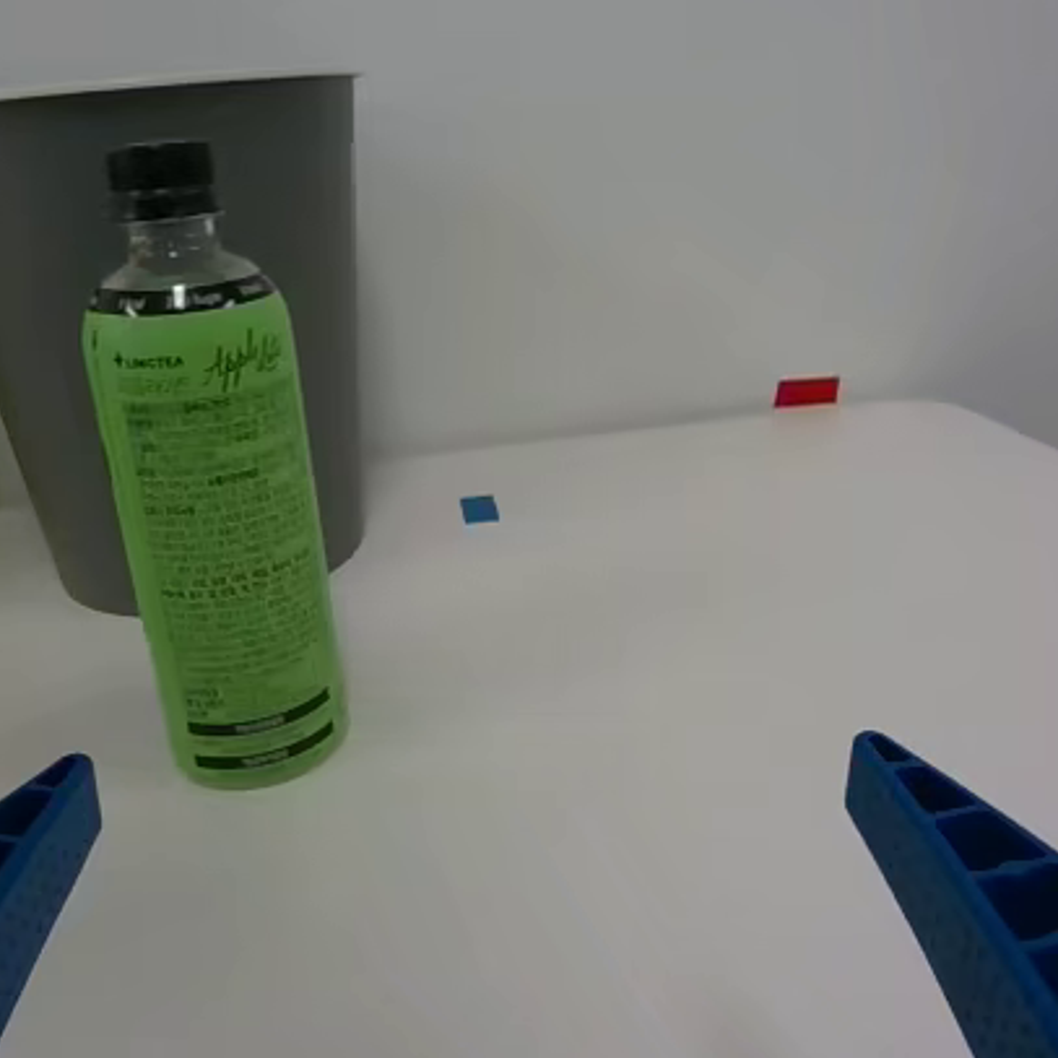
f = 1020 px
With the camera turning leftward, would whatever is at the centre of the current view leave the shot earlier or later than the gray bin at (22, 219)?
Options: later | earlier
earlier
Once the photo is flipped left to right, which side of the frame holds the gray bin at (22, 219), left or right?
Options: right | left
right
